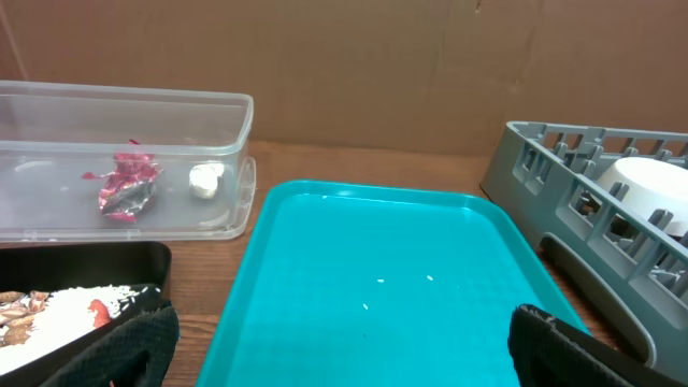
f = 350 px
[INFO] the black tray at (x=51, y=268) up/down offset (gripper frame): 4.2 inches down
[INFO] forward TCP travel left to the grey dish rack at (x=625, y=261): 7.0 inches
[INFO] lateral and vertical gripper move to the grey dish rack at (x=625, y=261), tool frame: 9.7 inches to the right, 4.5 inches down
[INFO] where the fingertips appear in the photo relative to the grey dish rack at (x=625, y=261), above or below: below
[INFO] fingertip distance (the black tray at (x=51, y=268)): 12.0 inches
